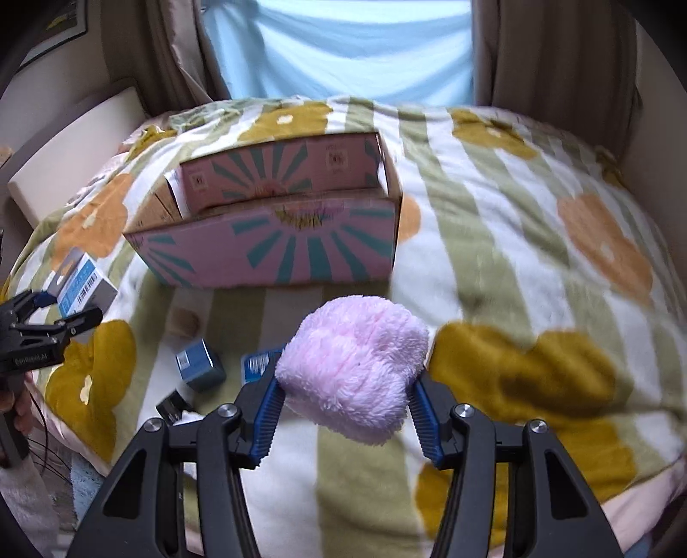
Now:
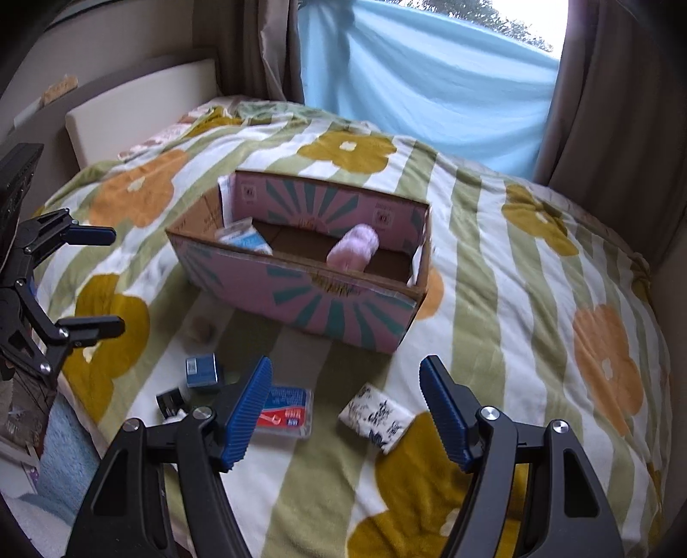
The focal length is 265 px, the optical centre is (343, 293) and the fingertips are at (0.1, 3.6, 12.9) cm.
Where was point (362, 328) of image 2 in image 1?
[348, 259]
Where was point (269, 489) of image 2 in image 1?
[304, 468]
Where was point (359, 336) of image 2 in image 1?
[348, 270]
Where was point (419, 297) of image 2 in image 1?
[396, 200]
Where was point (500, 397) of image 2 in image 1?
[516, 290]
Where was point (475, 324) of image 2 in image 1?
[463, 230]
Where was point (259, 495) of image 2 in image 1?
[295, 479]
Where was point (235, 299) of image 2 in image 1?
[211, 280]
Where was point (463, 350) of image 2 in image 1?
[461, 254]
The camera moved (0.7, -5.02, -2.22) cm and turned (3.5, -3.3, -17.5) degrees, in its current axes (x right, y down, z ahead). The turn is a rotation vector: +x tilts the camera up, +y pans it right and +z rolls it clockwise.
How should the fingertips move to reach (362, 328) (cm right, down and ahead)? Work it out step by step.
Same point in image 1: (348, 259)
Lens distortion: small
With the camera's turn undone = (348, 259) rotated by (-3.5, 3.3, 17.5) degrees = (371, 280)
Shift in y = 280 - 328 = -48 px
Pixels from centre = 280 - 293 = -13 px
Depth = (focal length × move down - pixels from centre × move ahead) / shift = (265 × (-5.02) - (-13) × (-2.22)) / (-48) = (-1330.3 - 28.86) / (-48) = -1359.16 / (-48) = 28.3 cm
Right of the camera = (x - centre x) × depth / focal length = (362 - 343) × 28.3 / 265 = 2.0 cm
Down from the camera = (y - centre y) × depth / focal length = (328 - 293) × 28.3 / 265 = 3.7 cm
From the fingertips = (right, down, depth) - fingertips = (2.0, 3.7, 28.3) - (0.1, 3.6, 12.9) = (1.9, 0.1, 15.4) cm
Between the fingers? no
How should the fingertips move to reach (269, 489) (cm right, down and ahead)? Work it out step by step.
Same point in image 1: (304, 468)
Lens distortion: too large to triangulate
Depth ≈ 19.5 cm
Right of the camera ≈ -7.1 cm
Down from the camera ≈ 18.9 cm
From the fingertips = (right, down, depth) - fingertips = (-7.1, 18.9, 19.5) - (0.1, 3.6, 12.9) = (-7.2, 15.3, 6.6) cm
Between the fingers? no
